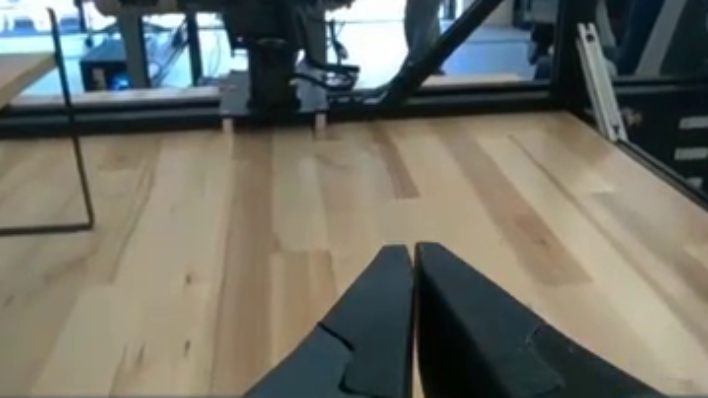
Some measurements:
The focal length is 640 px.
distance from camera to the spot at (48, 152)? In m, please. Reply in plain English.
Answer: Around 0.689m.
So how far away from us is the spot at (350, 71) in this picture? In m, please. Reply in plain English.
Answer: It's 0.804m away.
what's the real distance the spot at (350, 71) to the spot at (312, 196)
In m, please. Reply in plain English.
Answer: Roughly 0.275m.
